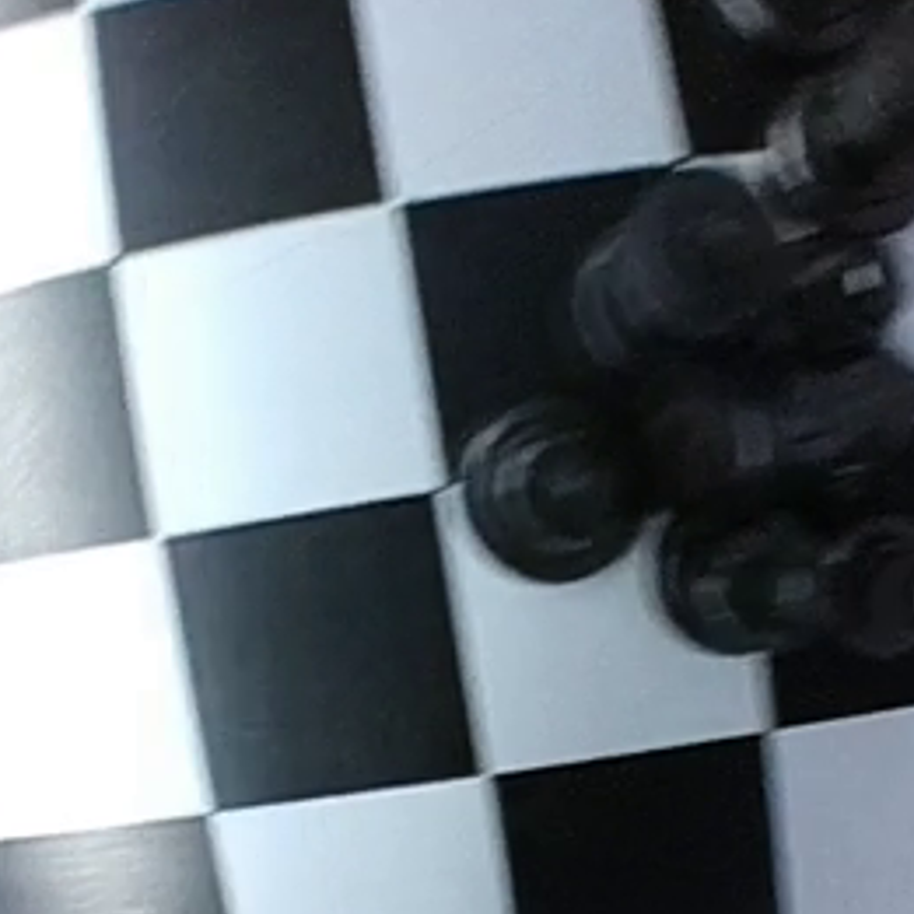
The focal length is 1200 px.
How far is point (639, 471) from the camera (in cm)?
11.5
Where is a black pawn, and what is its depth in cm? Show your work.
Pixel: (555, 478)
Edges: (515, 412), (595, 572)
Span in the image = sqrt((595 - 515)^2 + (572 - 412)^2) = 179 px
True span: about 1.8 cm
Distance = focal length * true span / span in the image = 1200 * 1.8 / 179 = 12.1 cm
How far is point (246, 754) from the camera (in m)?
0.132
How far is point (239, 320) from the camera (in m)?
0.125
